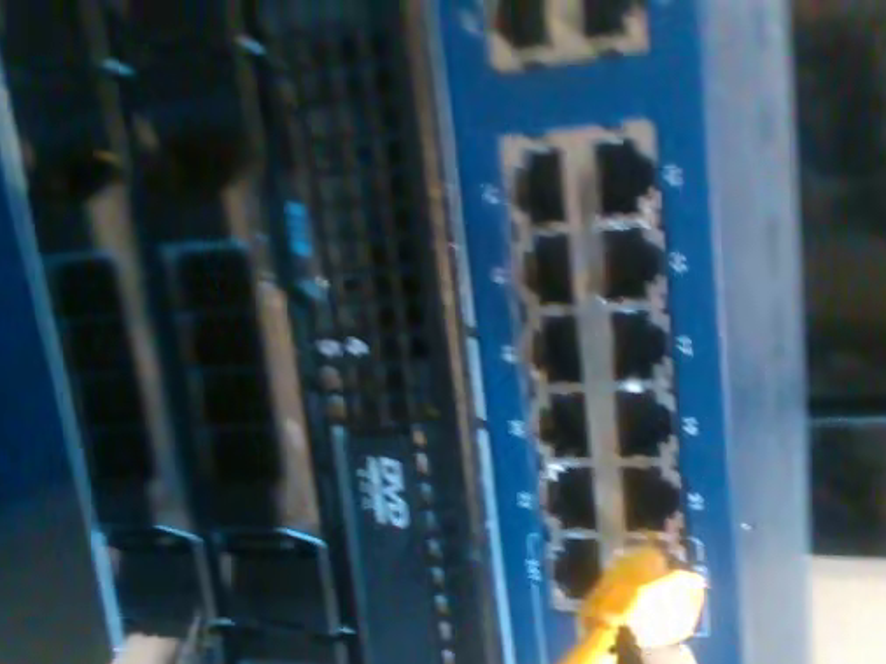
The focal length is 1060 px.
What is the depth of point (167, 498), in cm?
21.2
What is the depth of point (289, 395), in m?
0.197
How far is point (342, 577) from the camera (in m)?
0.207
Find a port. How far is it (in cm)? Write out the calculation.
Pixel: (634, 261)
Edge pixels: (632, 230), (632, 298)
Span in pixels = 298 - 230 = 68 px
True span: about 1.1 cm
Distance from the camera = focal length * true span / span in pixels = 1060 * 1.1 / 68 = 17.1 cm
